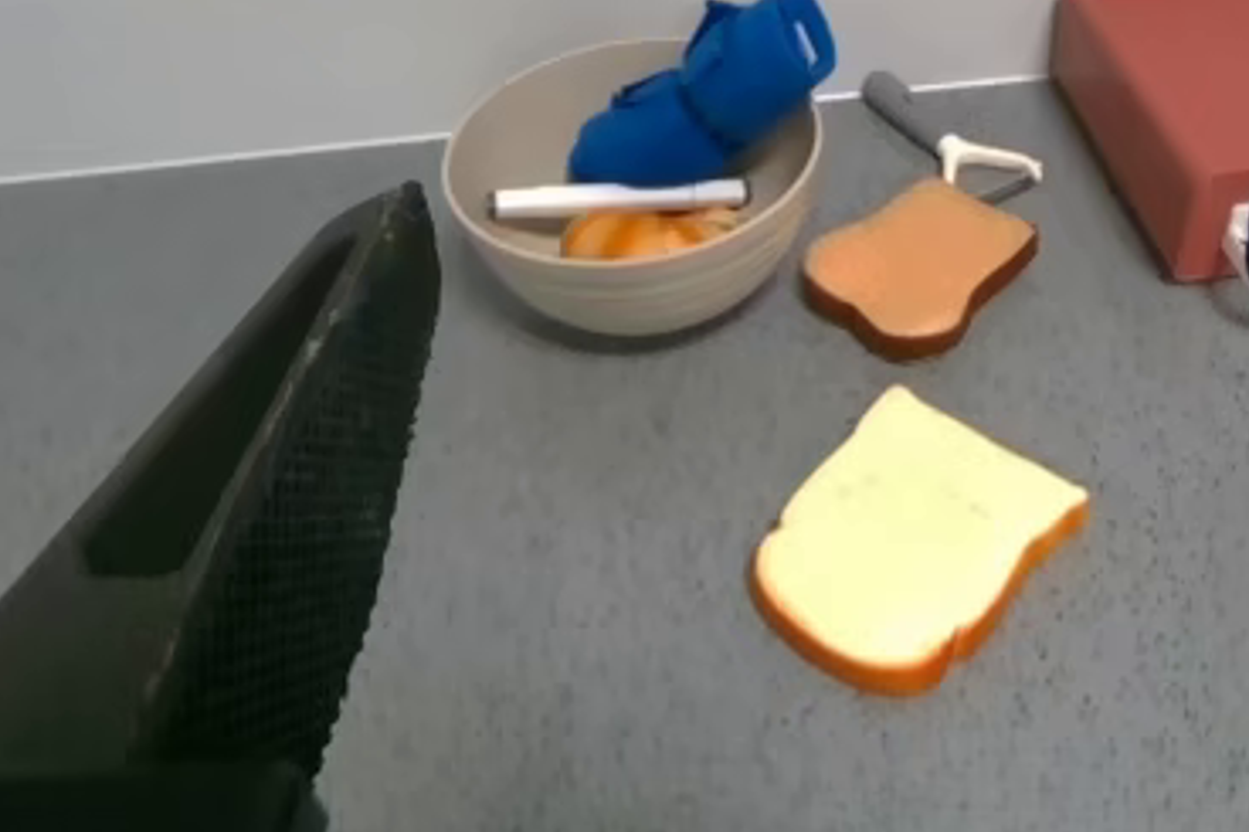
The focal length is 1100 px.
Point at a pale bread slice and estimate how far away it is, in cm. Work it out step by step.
Pixel: (918, 541)
Edges: (811, 657), (993, 442)
Span in pixels = √((993 - 811)² + (657 - 442)²) = 282 px
Real span ≈ 10.3 cm
Depth = focal length × real span / span in pixels = 1100 × 10.3 / 282 = 40.2 cm
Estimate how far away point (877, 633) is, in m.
0.37
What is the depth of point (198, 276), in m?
0.52
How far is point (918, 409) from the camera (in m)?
0.42
